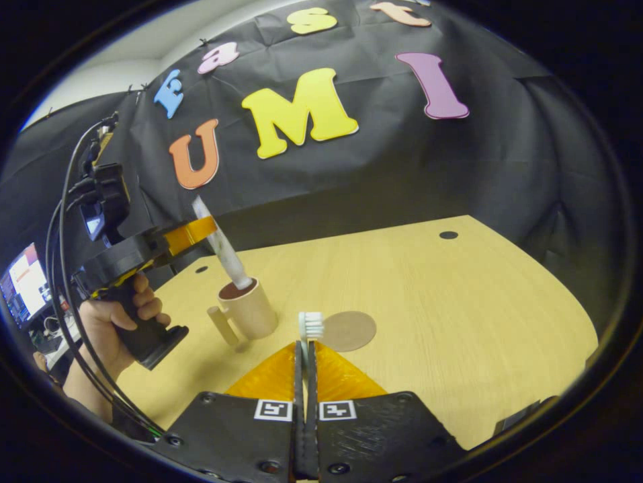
What's the camera's distance to the surface at (304, 296)? Write numbers in words.
Answer:
four hundred twenty-three millimetres
Along the viewing direction, how far away is the surface at (418, 172)? Write numbers in words.
Answer:
five hundred sixty-seven millimetres
I'd like to know the distance between the surface at (134, 303) and the surface at (363, 247). Write numbers in words.
Answer:
five hundred thirty-two millimetres
I need to know which is nearer the camera, the surface at (134, 303) or the surface at (355, 216).
Answer:
the surface at (134, 303)
